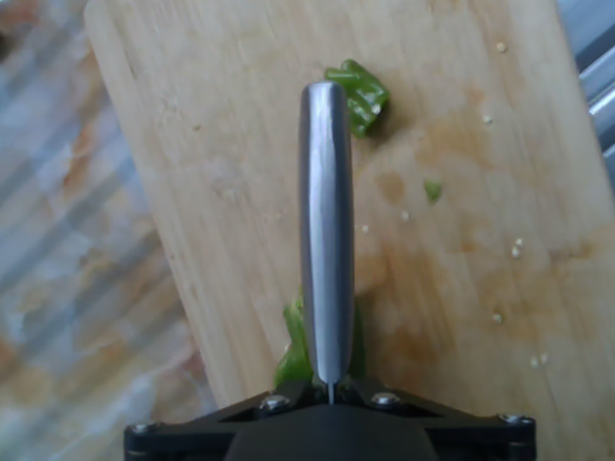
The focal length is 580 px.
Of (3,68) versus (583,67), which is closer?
(583,67)

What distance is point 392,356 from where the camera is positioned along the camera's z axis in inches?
12.35

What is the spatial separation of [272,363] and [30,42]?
0.232 m

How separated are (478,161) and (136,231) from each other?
0.657ft

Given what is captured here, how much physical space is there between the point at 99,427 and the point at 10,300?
9.5cm

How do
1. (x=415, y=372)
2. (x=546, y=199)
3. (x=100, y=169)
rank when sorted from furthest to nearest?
1. (x=100, y=169)
2. (x=415, y=372)
3. (x=546, y=199)

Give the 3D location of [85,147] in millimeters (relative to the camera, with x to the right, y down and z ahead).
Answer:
(-130, -48, 348)

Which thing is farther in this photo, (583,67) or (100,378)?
(100,378)

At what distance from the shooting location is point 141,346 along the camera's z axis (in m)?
0.358

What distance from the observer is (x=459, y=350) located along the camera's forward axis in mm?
306

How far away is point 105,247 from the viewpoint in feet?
1.162

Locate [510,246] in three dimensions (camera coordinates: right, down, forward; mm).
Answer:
(105, 8, 295)

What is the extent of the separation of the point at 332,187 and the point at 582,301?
20.0 cm

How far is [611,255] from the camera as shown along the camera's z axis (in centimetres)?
28.6

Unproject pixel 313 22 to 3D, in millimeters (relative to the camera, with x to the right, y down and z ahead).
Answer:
(3, -108, 300)

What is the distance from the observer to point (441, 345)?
1.010 ft

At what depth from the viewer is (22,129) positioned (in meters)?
0.354

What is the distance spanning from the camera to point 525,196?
0.953ft

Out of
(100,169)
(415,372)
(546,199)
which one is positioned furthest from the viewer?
(100,169)

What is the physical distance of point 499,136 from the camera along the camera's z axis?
0.949 ft

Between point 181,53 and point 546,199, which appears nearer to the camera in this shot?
point 546,199

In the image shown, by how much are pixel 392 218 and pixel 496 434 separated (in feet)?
0.631

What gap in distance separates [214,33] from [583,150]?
0.655 ft
